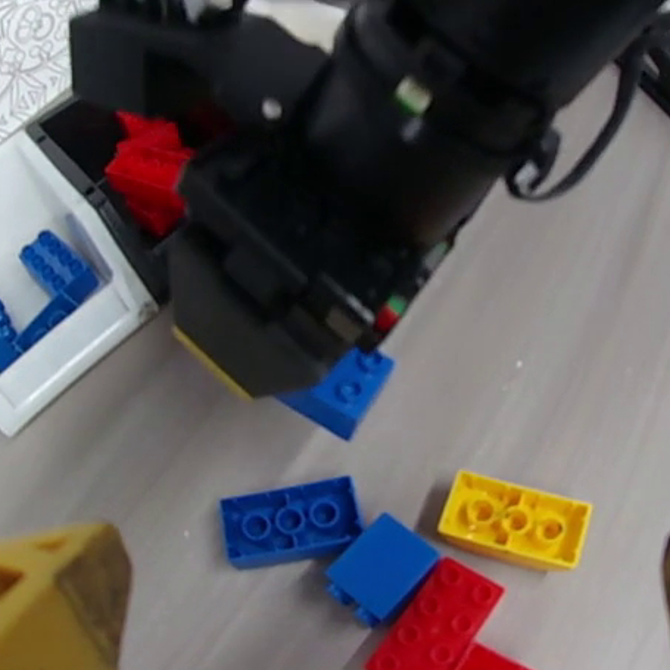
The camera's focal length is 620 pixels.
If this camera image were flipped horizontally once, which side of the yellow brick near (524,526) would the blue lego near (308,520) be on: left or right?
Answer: right
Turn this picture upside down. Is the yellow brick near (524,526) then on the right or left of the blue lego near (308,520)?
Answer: left
